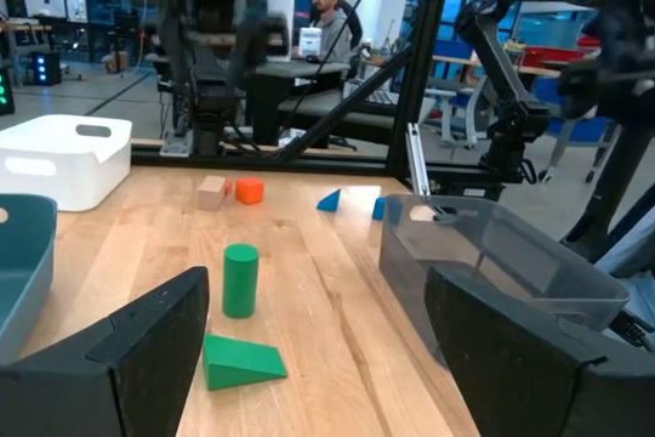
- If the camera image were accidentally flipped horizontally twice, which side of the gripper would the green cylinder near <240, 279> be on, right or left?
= left
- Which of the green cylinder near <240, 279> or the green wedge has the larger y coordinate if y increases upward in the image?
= the green cylinder
